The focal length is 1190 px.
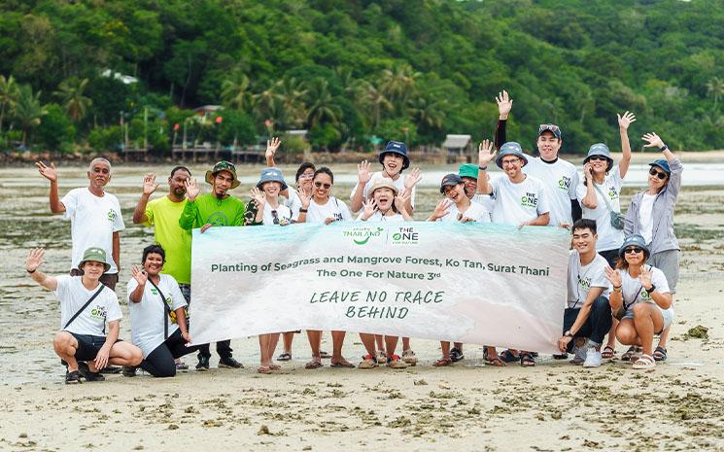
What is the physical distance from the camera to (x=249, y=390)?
8922 mm

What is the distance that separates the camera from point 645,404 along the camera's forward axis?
8016 mm

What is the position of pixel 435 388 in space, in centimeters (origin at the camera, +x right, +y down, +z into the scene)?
(55, 121, 886)

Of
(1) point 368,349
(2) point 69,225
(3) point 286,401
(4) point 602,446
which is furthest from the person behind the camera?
(2) point 69,225

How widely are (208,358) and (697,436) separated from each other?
14.7 feet

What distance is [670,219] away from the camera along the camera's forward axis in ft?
32.7

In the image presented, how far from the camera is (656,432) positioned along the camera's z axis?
23.7 feet

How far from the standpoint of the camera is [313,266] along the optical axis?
981 centimetres

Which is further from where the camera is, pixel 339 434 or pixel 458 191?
pixel 458 191

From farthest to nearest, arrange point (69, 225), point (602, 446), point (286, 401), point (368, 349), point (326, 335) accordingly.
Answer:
point (69, 225) → point (326, 335) → point (368, 349) → point (286, 401) → point (602, 446)

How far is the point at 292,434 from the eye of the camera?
736 cm

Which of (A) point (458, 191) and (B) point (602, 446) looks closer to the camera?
(B) point (602, 446)

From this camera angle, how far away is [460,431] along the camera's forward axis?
291 inches

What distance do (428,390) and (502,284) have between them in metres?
1.41

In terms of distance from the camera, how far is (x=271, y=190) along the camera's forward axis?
9.88 metres

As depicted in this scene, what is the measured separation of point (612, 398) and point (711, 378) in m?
1.09

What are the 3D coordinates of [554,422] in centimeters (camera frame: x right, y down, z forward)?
(123, 125, 757)

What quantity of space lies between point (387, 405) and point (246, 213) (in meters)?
2.56

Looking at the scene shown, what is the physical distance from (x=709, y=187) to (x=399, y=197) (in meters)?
43.4

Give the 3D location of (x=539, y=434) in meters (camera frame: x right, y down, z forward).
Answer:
(1.09, 1.28, 7.26)

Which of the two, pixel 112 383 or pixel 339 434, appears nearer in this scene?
pixel 339 434

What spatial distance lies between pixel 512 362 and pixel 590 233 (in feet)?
4.33

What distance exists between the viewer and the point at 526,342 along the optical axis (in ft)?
31.8
